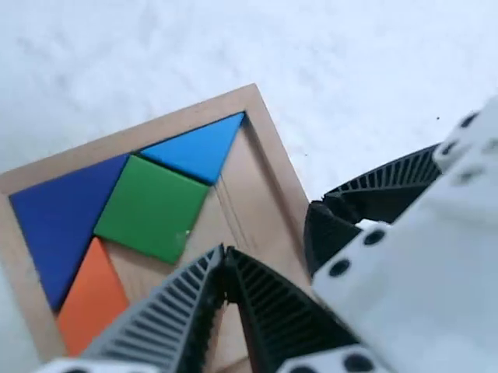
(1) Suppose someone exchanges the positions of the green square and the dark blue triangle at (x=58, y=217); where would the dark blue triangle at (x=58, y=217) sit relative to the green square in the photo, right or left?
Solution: Right.
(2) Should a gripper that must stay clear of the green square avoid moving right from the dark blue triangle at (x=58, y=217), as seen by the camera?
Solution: Yes.
